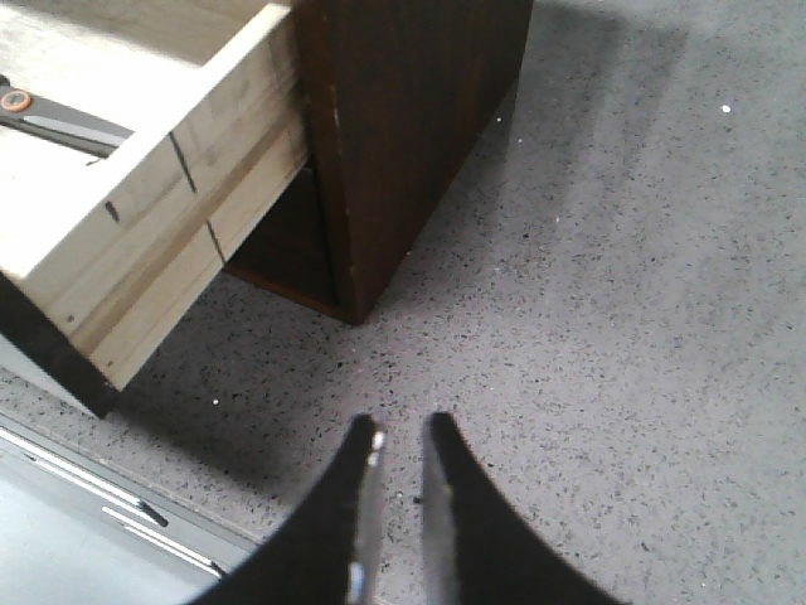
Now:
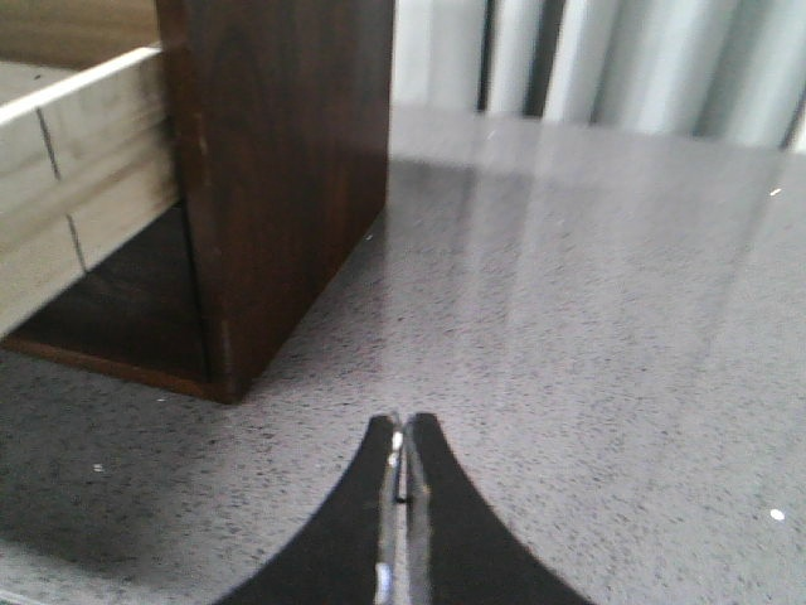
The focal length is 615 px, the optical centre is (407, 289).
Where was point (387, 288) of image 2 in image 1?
[514, 193]
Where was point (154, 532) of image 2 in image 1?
[291, 453]
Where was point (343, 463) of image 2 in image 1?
[458, 403]
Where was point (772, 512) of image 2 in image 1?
out of view
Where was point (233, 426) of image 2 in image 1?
[357, 350]
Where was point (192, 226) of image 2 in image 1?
[322, 187]
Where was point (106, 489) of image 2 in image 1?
[248, 404]
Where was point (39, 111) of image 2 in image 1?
[172, 135]
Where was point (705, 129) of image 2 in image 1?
out of view
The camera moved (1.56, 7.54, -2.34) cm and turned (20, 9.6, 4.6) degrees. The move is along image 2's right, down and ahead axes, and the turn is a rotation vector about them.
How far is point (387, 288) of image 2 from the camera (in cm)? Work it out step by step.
Match in image 1: (514, 193)
Lens distortion: small
With the camera's turn undone = (514, 193) rotated by (-20, -9.6, -4.6) degrees = (410, 406)
Shift in y = 406 − 288 = 118 px
Pixels from centre = 406 − 289 = 117 px
Depth = (focal length × move down − pixels from centre × move ahead) ÷ shift = (615 × 7.54 − 117 × (-2.34)) ÷ 118 = (4637.1 − (-273.78)) ÷ 118 = 4910.88 ÷ 118 = 41.6 cm
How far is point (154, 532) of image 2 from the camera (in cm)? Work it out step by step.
Match in image 1: (291, 453)
Lens distortion: small
With the camera's turn undone = (291, 453) rotated by (-20, -9.6, -4.6) degrees = (173, 753)
Shift in y = 753 − 532 = 221 px
Pixels from centre = 753 − 289 = 464 px
Depth = (focal length × move down − pixels from centre × move ahead) ÷ shift = (615 × 7.54 − 464 × (-2.34)) ÷ 221 = (4637.1 − (-1085.76)) ÷ 221 = 5722.86 ÷ 221 = 25.9 cm
